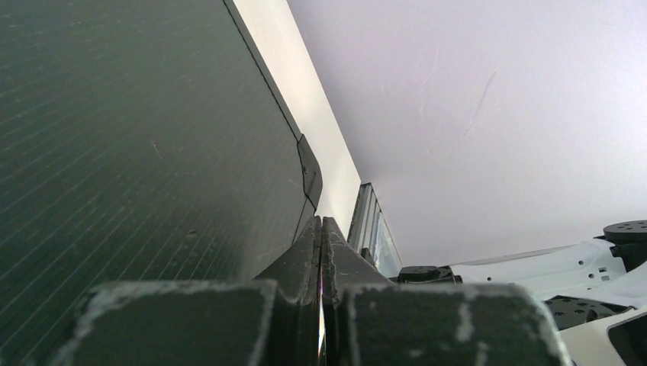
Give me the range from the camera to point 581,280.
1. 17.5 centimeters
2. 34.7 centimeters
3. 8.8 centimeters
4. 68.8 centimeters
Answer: 2
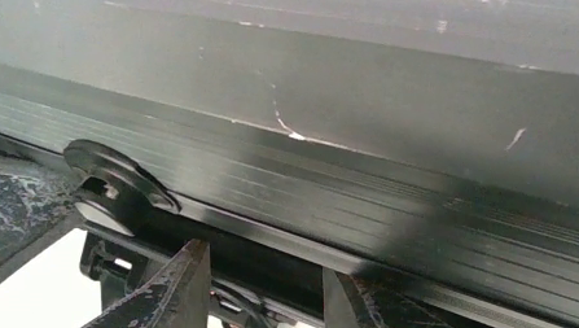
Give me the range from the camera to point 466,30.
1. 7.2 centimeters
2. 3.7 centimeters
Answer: 1
